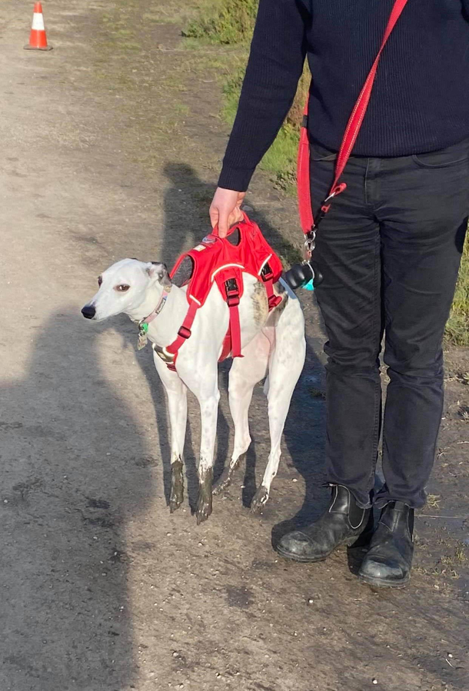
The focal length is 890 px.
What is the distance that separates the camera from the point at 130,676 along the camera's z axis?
286cm

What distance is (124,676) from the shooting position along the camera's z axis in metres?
2.86

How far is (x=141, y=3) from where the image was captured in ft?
52.2

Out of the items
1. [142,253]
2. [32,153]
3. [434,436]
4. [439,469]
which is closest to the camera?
[434,436]

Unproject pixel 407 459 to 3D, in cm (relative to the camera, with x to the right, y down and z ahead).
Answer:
(65, 43, 334)

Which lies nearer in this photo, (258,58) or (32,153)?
(258,58)

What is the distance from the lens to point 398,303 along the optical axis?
3.13m

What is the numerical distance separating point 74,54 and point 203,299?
382 inches

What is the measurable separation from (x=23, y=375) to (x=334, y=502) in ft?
6.45

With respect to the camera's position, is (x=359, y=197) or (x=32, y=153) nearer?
(x=359, y=197)

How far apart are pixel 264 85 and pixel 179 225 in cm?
375

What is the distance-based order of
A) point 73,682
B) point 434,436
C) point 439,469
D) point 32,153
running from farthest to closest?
point 32,153 → point 439,469 → point 434,436 → point 73,682

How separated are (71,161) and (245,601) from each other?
5.75m

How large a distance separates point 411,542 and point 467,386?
179cm

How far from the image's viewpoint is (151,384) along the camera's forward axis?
4750 mm

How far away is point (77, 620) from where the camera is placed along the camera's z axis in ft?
10.1

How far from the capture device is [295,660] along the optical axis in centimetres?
299

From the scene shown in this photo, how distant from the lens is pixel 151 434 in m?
4.30

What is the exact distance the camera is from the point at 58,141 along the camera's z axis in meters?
8.59

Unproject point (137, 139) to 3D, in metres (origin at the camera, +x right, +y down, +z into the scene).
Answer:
(-0.97, -2.06, 8.84)

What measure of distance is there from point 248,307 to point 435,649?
1.44m

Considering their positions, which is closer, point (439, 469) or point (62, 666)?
point (62, 666)

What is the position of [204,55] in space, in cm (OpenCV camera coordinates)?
(-42, -401, 1227)
